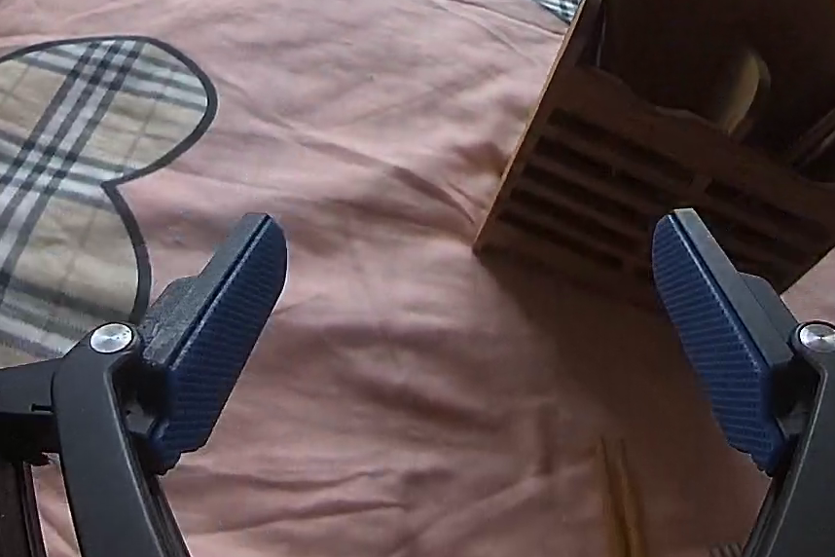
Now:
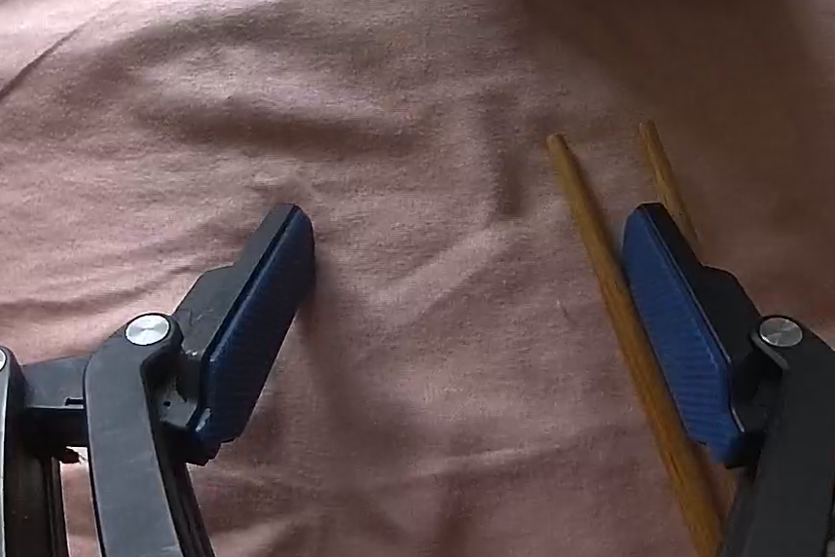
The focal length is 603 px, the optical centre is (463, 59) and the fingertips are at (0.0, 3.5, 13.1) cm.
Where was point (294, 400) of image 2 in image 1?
[425, 551]
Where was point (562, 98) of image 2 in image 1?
[580, 415]
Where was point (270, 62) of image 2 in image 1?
[425, 365]
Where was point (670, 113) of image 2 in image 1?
[633, 435]
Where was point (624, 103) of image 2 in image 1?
[611, 425]
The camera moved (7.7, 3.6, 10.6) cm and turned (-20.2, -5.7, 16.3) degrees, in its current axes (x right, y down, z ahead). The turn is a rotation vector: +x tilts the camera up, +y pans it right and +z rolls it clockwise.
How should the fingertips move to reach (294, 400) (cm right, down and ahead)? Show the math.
Match in image 1: (425, 551)
Lens distortion: too large to triangulate
Estimated depth ≈ 9.9 cm
Right of the camera ≈ -3.2 cm
Down from the camera ≈ 6.5 cm
From the fingertips = (right, down, depth) − fingertips = (-3.2, 6.5, 9.9) − (0.0, 3.5, 13.1) = (-3.2, 3.0, -3.2) cm
Between the fingers? no
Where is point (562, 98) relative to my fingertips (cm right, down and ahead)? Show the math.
Match in image 1: (580, 415)
Lens distortion: too large to triangulate
Estimated depth ≈ 13.9 cm
Right of the camera = (x − centre x) × depth / focal length = (562 − 463) × 13.9 / 603 = 2.3 cm
Down from the camera = (y − centre y) × depth / focal length = (98 − 59) × 13.9 / 603 = 0.9 cm
From the fingertips = (right, down, depth) − fingertips = (2.3, 0.9, 13.9) − (0.0, 3.5, 13.1) = (2.3, -2.6, 0.8) cm
Between the fingers? no
